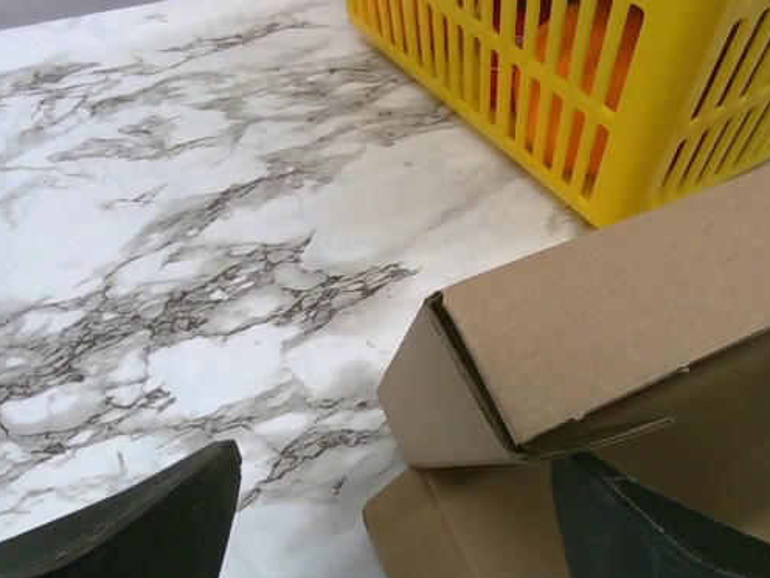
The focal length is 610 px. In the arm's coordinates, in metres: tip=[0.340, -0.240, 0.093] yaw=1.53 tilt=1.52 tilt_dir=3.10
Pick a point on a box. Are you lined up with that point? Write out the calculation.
Box: pixel (697, 342)
Going straight down, the gripper lands at: (400, 566)
Offset right in the image: about 0.051 m
Offset up in the image: about -0.010 m (measured parallel to the ground, though from here the point appears above the landing spot)
Image right, in the arm's axes = (cos(yaw), sin(yaw)) = (cos(1.53), sin(1.53)) = (0.041, 0.999)
Image up, in the arm's axes = (-sin(yaw), cos(yaw)) = (-0.999, 0.041)
Move = offset right * image right + offset up * image up = 0.051 * (0.041, 0.999) + (-0.010) * (-0.999, 0.041) = (0.012, 0.051) m
New position = tip + move = (0.340, -0.240) + (0.012, 0.051) = (0.352, -0.189) m
Length of the move = sqrt(0.012^2 + 0.051^2) = 0.052 m
Lined up (within 0.02 m)? 0.052 >= 0.02, so no
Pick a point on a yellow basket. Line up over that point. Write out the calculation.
Yellow basket: pixel (631, 104)
Going straight down, the gripper lands at: (400, 566)
Offset right in the image: about 0.088 m
Offset up in the image: about 0.148 m
Image right, in the arm's axes = (cos(yaw), sin(yaw)) = (cos(1.53), sin(1.53)) = (0.041, 0.999)
Image up, in the arm's axes = (-sin(yaw), cos(yaw)) = (-0.999, 0.041)
Move = offset right * image right + offset up * image up = 0.088 * (0.041, 0.999) + 0.148 * (-0.999, 0.041) = (-0.144, 0.094) m
New position = tip + move = (0.340, -0.240) + (-0.144, 0.094) = (0.196, -0.146) m
Length of the move = sqrt((-0.144)^2 + 0.094^2) = 0.172 m
Lined up already (within 0.02 m)? 0.172 >= 0.02, so no
